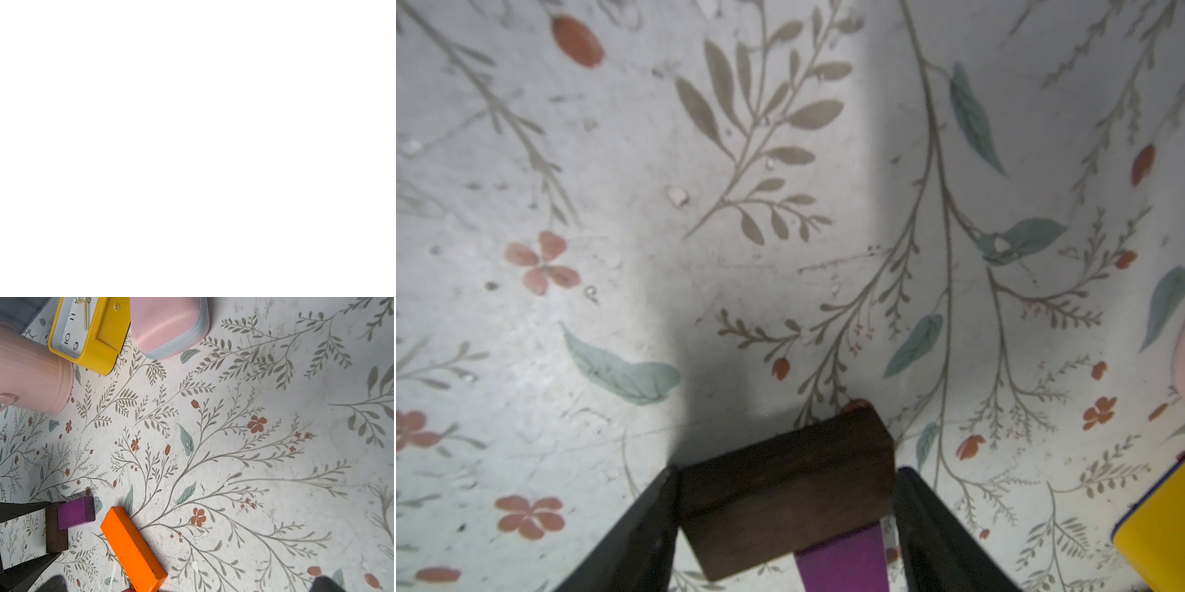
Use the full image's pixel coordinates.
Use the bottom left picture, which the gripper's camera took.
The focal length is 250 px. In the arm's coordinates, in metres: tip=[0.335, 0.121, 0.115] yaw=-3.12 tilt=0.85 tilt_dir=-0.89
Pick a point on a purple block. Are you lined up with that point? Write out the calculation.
Purple block: pixel (76, 512)
Where the gripper would land if it went straight down: (277, 545)
Gap right in the picture ≈ -0.238 m
Gap up in the picture ≈ 0.012 m
Picture right, in the arm's axes = (cos(yaw), sin(yaw)) = (cos(-3.12), sin(-3.12)) = (-1.000, -0.022)
Picture up, in the arm's axes = (-sin(yaw), cos(yaw)) = (0.022, -1.000)
Move = gap right · picture right + gap up · picture up = -0.238 · (-1.000, -0.022) + 0.012 · (0.022, -1.000) = (0.238, -0.007) m
Goal = tip + move = (0.335, 0.121) + (0.238, -0.007) = (0.573, 0.114) m
Length of the move = √(0.238² + (-0.007)²) = 0.238 m
Lined up (within 0.02 m)? 0.238 ≥ 0.02, so no
